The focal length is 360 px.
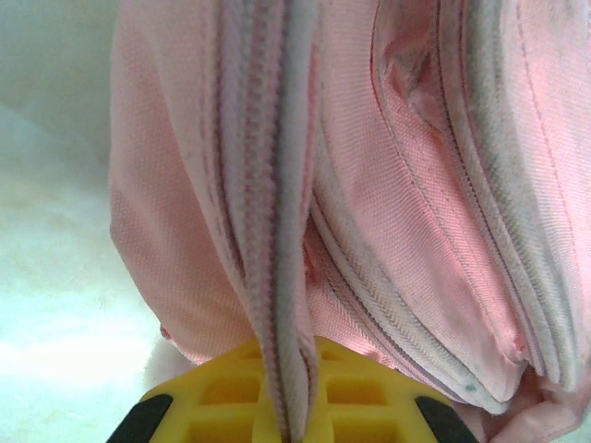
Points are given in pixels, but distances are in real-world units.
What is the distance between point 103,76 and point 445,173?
112 millimetres

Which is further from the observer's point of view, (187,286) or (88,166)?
(88,166)

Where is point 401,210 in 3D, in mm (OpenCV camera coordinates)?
(34, -4, 111)

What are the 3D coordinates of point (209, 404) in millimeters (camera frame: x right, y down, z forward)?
(-14, 32, 65)

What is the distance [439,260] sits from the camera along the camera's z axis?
12.1 centimetres

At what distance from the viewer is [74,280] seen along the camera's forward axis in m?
0.125

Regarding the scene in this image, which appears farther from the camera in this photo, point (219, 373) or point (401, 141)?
point (401, 141)

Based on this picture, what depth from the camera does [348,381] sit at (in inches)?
2.82

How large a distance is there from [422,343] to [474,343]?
0.030m

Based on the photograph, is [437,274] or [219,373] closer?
[219,373]

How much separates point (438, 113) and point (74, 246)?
12.5 centimetres

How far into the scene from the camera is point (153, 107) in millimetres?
75

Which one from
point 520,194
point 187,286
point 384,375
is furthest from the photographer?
point 520,194

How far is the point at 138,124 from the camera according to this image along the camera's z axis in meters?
0.077

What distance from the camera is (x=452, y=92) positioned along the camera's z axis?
10.6 cm

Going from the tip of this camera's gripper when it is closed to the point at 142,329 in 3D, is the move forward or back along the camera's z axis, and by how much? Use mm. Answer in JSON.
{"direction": "forward", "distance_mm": 47}

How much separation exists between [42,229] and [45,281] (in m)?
0.018

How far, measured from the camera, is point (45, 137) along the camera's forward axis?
11.0 cm

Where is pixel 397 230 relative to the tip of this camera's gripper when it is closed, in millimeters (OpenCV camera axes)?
(32, -33, 16)

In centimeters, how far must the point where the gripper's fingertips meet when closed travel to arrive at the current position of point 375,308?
2.9

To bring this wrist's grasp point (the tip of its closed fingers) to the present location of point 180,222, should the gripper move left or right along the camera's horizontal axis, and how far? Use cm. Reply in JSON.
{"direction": "left", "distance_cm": 2.7}

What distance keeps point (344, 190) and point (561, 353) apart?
0.383ft

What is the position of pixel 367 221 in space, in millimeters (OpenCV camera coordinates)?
(22, -1, 103)

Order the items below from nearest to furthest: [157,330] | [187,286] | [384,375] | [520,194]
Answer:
[384,375] → [187,286] → [520,194] → [157,330]

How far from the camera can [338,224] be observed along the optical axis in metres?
0.096

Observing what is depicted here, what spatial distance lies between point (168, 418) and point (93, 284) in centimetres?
8.7

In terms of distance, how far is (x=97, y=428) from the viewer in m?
0.142
